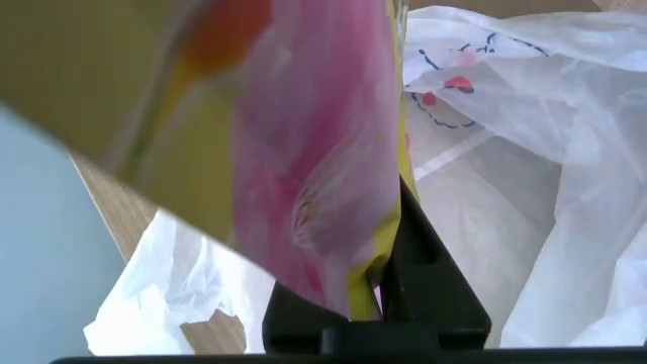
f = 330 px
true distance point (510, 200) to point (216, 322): 9.6 inches
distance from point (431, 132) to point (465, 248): 3.9 inches
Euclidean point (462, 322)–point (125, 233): 10.4 inches
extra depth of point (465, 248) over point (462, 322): 7.4 inches
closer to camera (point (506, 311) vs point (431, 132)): point (506, 311)
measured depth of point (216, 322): 9.5 inches
